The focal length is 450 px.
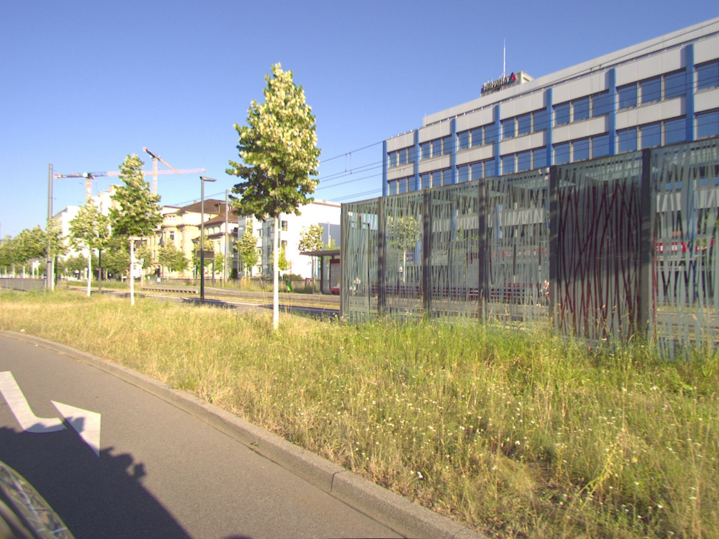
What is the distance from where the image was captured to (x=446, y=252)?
7.75 metres

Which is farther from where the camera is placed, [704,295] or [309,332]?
[309,332]

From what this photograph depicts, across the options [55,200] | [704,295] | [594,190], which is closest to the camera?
[704,295]

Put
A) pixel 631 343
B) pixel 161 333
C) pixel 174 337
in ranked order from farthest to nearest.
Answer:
pixel 161 333 → pixel 174 337 → pixel 631 343

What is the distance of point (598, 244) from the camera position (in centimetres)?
603

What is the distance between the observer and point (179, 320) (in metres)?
12.5

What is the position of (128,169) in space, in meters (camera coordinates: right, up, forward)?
(-8.56, 3.63, 17.02)

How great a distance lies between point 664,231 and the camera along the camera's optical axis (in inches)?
209

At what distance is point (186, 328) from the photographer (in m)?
11.0

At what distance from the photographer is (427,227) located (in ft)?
26.6

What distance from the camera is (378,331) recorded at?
27.3 feet

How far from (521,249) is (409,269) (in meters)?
2.32

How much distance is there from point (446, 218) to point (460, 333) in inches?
79.2

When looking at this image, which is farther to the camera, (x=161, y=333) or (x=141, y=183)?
(x=141, y=183)

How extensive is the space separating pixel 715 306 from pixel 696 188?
1333mm

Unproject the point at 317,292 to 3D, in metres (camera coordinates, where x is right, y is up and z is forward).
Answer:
(-2.96, -1.59, 32.43)

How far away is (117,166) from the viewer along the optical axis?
16535mm

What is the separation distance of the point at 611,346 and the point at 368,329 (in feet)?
13.9

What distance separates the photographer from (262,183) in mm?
9276

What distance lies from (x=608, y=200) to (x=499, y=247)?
168 cm

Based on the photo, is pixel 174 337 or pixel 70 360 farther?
pixel 174 337

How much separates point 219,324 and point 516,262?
7343 mm

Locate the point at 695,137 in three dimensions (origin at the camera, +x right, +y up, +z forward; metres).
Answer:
(3.89, 1.48, 5.02)
